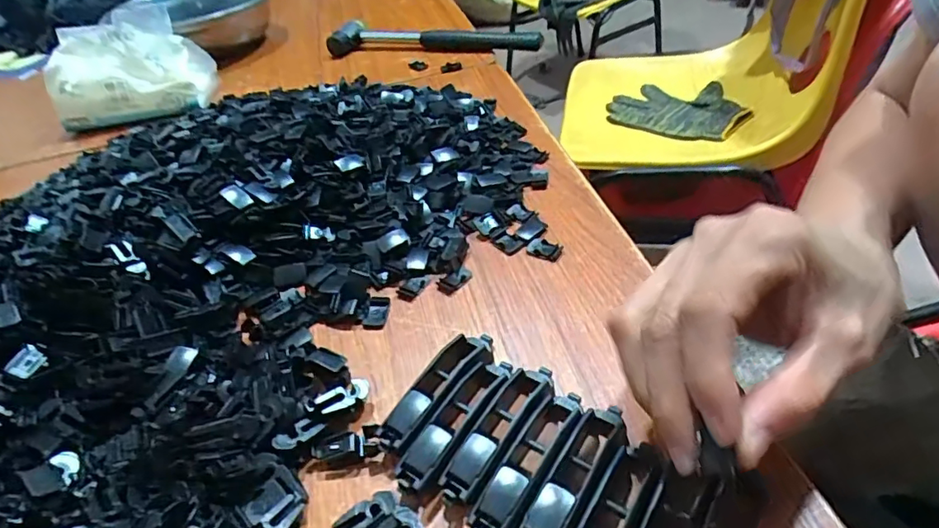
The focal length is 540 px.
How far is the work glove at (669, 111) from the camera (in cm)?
81.5
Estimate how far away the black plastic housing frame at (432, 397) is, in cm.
25.1
